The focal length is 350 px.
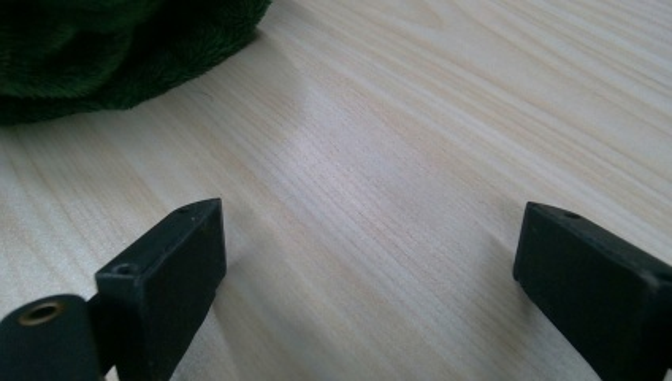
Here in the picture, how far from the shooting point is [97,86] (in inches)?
4.80

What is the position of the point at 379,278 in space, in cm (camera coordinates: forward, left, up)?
(10.1, -1.3, -2.6)

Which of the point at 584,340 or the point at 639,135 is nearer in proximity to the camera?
the point at 584,340

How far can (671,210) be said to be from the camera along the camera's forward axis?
10.9 centimetres

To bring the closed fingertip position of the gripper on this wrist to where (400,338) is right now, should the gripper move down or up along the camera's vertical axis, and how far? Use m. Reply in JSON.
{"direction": "down", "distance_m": 0.034}

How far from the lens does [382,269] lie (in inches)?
4.01

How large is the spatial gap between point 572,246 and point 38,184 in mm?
154

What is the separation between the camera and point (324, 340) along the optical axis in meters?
0.093

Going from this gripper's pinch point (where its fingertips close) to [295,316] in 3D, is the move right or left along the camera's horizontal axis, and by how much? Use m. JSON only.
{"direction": "left", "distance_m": 0.020}

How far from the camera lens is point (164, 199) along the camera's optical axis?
112 millimetres

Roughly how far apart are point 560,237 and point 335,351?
61 mm

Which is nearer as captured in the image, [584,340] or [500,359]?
[584,340]

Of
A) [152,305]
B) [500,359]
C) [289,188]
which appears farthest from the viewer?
[289,188]

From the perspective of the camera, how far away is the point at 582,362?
9.0 cm

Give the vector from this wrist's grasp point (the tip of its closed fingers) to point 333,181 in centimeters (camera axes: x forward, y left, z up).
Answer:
(0.3, 0.9, 0.9)

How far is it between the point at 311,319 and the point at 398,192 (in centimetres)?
4.8

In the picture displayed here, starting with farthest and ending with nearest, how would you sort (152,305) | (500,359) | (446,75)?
(446,75) → (500,359) → (152,305)

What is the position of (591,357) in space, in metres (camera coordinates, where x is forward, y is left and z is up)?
(0.064, -0.048, -0.031)

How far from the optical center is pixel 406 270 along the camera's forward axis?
10.2cm

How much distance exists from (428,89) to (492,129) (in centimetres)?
2.8

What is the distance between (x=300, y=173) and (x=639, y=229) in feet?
0.355

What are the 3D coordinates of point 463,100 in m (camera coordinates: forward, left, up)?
(0.131, -0.049, 0.034)

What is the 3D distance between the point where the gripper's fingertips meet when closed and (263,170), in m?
0.036

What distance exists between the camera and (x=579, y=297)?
0.219 ft

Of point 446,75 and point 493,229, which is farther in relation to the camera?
point 446,75

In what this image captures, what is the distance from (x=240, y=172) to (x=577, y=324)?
0.099 metres

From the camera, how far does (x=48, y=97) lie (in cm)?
11.4
